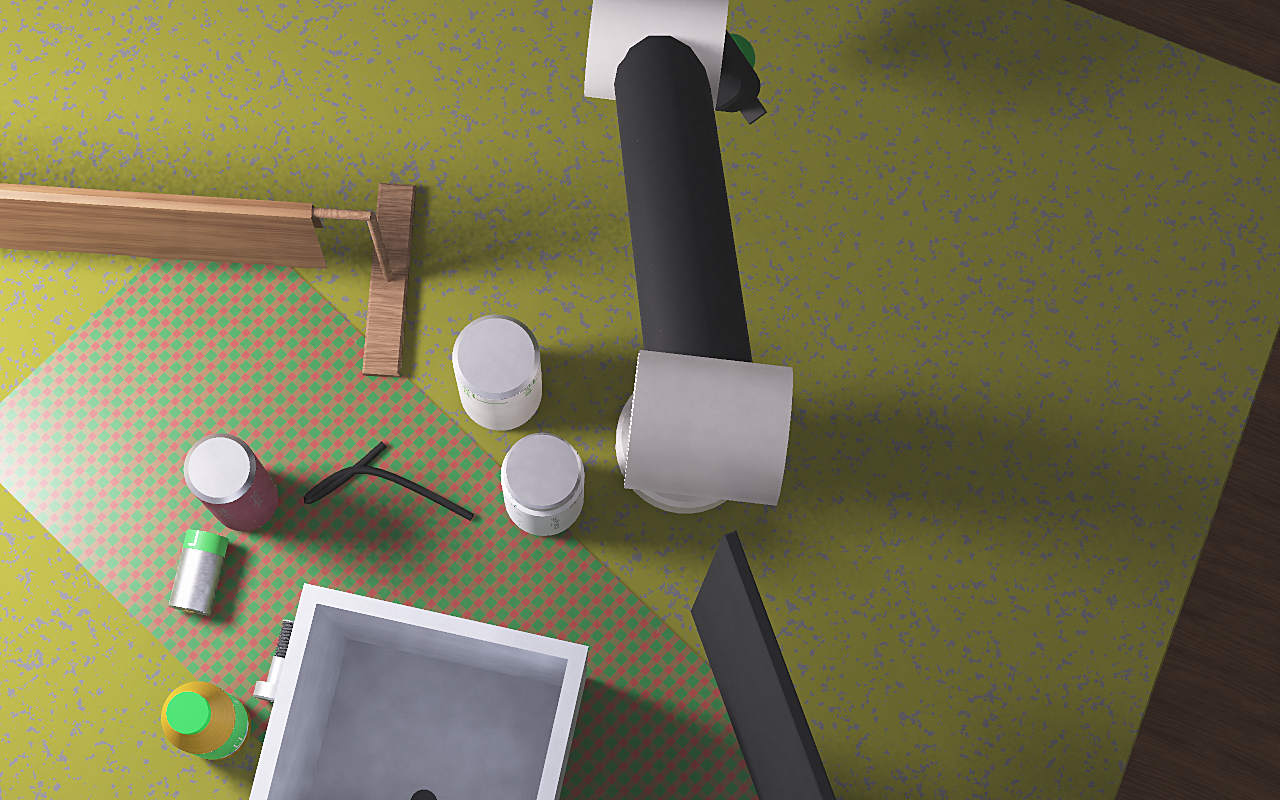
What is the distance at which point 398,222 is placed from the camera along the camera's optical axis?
1787mm

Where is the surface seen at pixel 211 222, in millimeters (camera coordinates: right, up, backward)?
(-317, 131, -1631)

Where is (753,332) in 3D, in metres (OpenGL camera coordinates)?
(0.092, 0.055, -1.790)

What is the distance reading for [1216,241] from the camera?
1819mm

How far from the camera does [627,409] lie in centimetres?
173.7

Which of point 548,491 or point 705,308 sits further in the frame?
point 548,491

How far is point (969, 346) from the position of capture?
1.793 m

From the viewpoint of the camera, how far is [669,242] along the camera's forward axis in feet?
4.525

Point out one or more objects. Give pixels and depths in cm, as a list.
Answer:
- can [498, 372]: 165.1 cm
- battery [198, 572]: 169.9 cm

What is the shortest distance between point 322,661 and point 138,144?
19.07 inches

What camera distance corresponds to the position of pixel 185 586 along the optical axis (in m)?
1.697

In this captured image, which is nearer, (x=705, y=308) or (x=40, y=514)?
(x=705, y=308)

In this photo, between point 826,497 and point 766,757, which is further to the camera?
point 826,497

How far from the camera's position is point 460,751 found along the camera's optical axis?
1.705 metres

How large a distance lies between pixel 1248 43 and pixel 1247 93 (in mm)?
925

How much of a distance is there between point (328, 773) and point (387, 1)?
2.095 feet

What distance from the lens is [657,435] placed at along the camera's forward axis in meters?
1.284

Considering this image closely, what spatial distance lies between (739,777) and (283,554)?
1.306 feet
